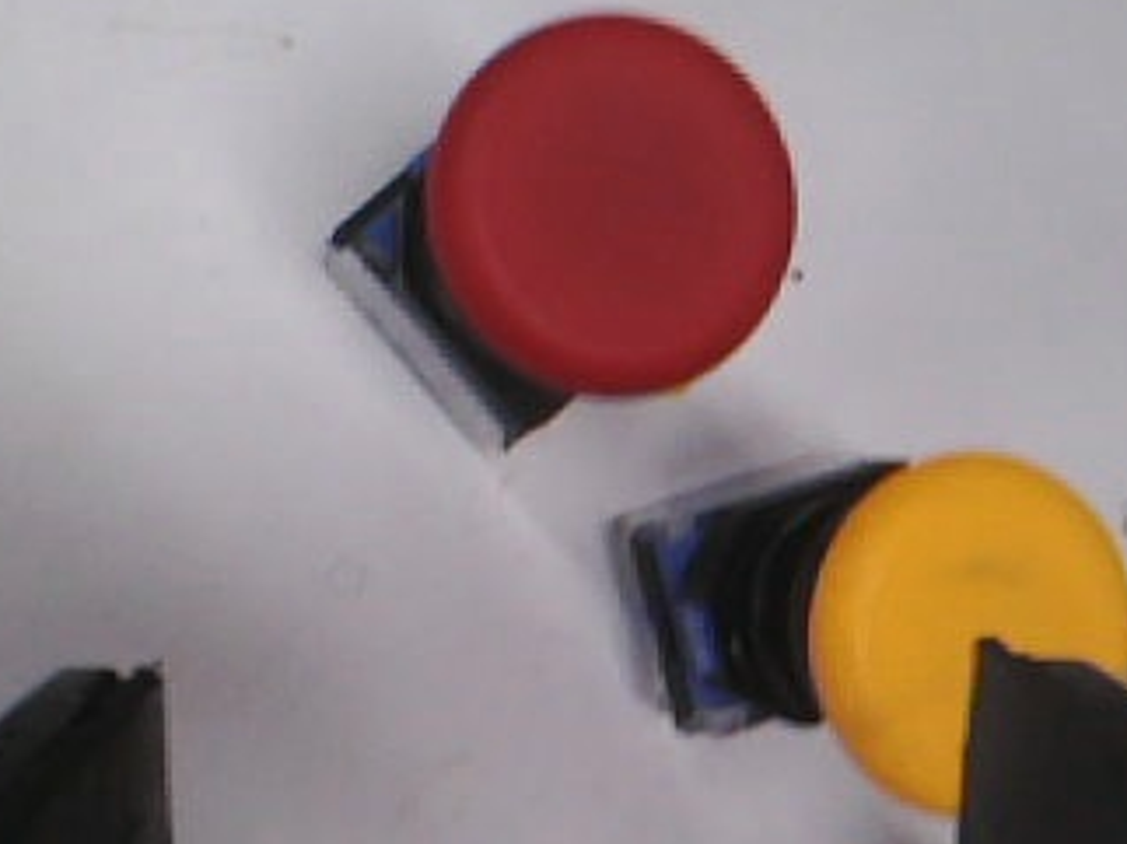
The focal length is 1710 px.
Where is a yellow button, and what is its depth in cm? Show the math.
Position in the image: (964, 548)
Endpoints: (829, 720), (1086, 509)
Size in the image = √((1086 - 829)² + (720 - 509)²) = 333 px
Real size ≈ 3.8 cm
Depth = focal length · real size / size in the image = 1710 · 3.8 / 333 = 19.5 cm
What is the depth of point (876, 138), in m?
0.267
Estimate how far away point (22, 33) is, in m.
0.231
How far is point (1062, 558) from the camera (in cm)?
19.1
